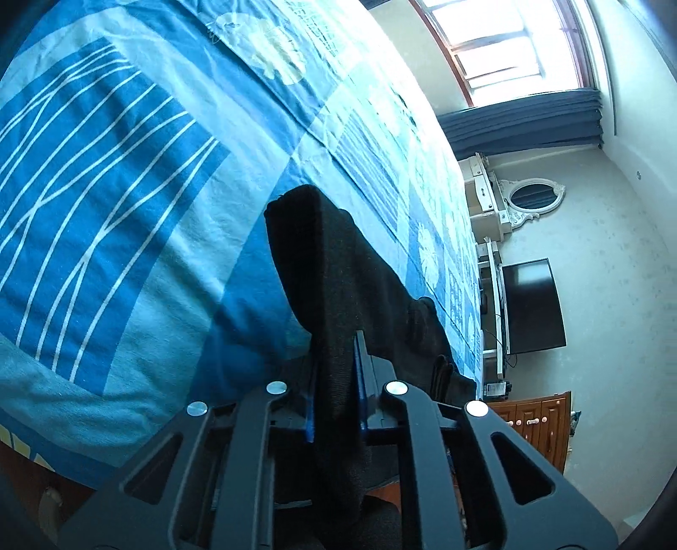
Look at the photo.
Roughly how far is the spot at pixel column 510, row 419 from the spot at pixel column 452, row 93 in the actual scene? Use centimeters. approx 328.4 centimeters
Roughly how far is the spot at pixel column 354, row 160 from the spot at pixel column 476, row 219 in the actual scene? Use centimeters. approx 246.1 centimeters
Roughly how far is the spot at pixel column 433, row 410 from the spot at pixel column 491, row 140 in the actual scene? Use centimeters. approx 351.9 centimeters
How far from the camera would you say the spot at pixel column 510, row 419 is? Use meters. 1.226 meters, roughly.
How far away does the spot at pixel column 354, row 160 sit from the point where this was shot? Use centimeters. That's 28.8 centimeters.
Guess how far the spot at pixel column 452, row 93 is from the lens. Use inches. It's roughly 90.9 inches from the lens.
